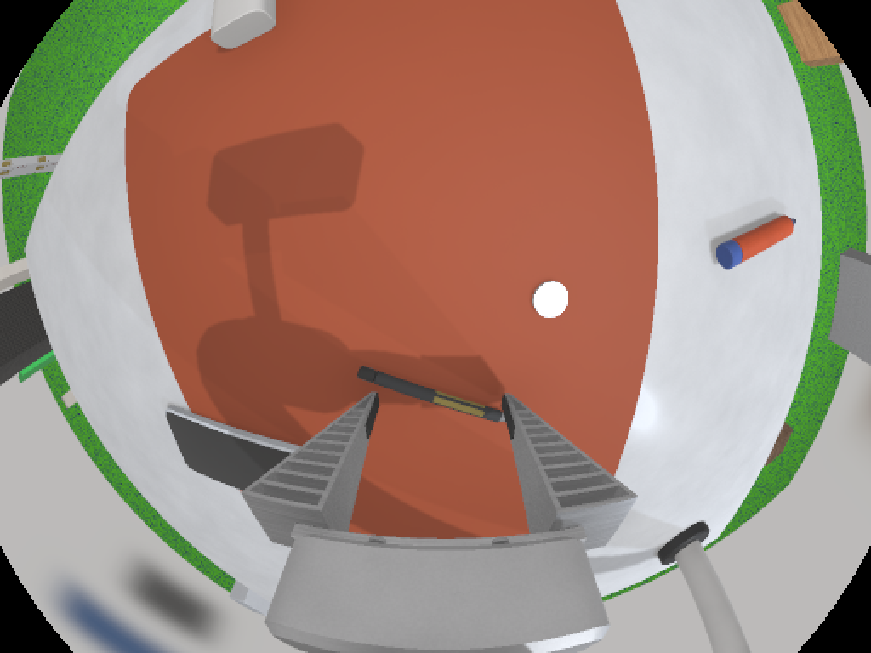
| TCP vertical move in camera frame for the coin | up |
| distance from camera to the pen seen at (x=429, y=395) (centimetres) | 15.4 |
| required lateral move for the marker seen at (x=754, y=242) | right |
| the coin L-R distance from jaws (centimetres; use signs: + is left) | -5.3 |
